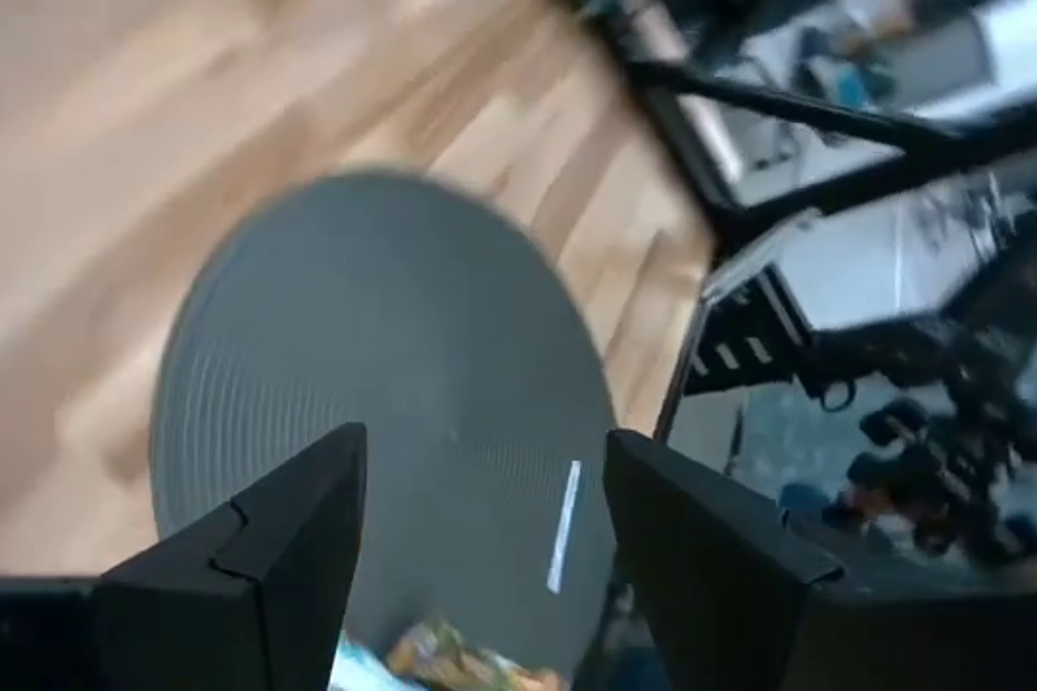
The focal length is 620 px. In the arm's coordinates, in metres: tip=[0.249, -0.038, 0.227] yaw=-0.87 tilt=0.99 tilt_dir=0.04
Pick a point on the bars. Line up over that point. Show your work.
Bars: at (467, 659)
Where the gripper would land: (104, 536)
Offset right in the image: about 0.197 m
Offset up in the image: about -0.058 m
Image right, in the arm's axes = (cos(yaw), sin(yaw)) = (cos(-0.87), sin(-0.87)) = (0.645, -0.764)
Image up, in the arm's axes = (-sin(yaw), cos(yaw)) = (0.764, 0.645)
Move = offset right * image right + offset up * image up = 0.197 * (0.645, -0.764) + (-0.058) * (0.764, 0.645) = (0.083, -0.188) m
Goal = tip + move = (0.249, -0.038) + (0.083, -0.188) = (0.332, -0.226) m
Distance to move = sqrt(0.083^2 + (-0.188)^2) = 0.206 m
Lined up to begin with (within 0.02 m)? 0.206 >= 0.02, so no
